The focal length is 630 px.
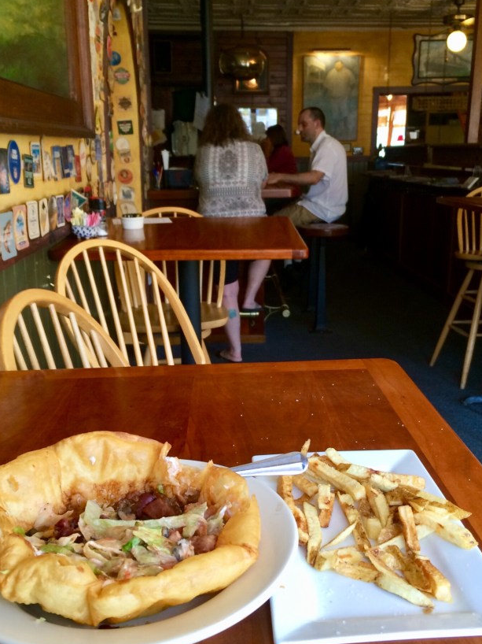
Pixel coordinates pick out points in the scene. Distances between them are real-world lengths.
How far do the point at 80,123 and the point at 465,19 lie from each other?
5796 millimetres

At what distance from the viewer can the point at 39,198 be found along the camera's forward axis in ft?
7.37

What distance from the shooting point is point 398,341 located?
4389 millimetres

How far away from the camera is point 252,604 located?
1.49ft

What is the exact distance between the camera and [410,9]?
8264 mm

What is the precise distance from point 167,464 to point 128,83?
4285 millimetres

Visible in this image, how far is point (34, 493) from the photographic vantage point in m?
0.59

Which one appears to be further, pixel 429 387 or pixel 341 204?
pixel 341 204

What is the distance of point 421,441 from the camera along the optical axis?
86cm

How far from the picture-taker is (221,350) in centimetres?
415

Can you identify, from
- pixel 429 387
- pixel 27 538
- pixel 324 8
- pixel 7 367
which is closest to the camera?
pixel 27 538

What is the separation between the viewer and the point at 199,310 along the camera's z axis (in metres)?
2.69

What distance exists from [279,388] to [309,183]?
4.31 meters

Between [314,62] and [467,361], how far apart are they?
7.18m

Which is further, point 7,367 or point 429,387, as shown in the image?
point 429,387

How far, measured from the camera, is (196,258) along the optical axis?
7.72 ft

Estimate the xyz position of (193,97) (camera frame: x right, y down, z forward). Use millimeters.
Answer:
(-616, -2885, 8138)

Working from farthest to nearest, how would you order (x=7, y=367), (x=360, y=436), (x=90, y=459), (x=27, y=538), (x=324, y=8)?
1. (x=324, y=8)
2. (x=7, y=367)
3. (x=360, y=436)
4. (x=90, y=459)
5. (x=27, y=538)

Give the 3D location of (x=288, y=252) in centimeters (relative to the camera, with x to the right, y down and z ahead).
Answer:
(18, -25, 230)

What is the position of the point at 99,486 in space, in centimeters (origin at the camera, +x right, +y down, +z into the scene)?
(-14, 17, 62)

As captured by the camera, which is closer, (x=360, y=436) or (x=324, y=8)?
(x=360, y=436)

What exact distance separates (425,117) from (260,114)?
266 cm

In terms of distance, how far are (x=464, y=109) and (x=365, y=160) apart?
1.72 m
